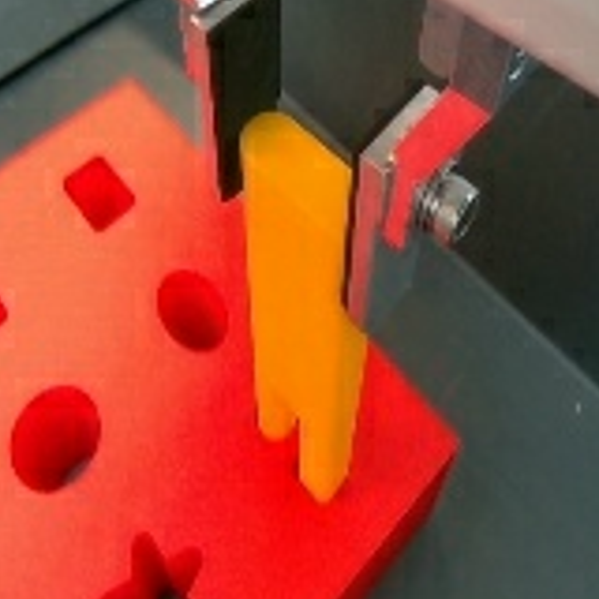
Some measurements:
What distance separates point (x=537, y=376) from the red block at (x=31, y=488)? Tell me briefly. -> Approximately 0.245 m.
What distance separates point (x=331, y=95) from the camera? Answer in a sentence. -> That's 0.368 m.
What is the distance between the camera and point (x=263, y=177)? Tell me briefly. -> Around 0.145 m.
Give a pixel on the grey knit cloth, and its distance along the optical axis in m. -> This image doesn't seem to have a grey knit cloth in it.
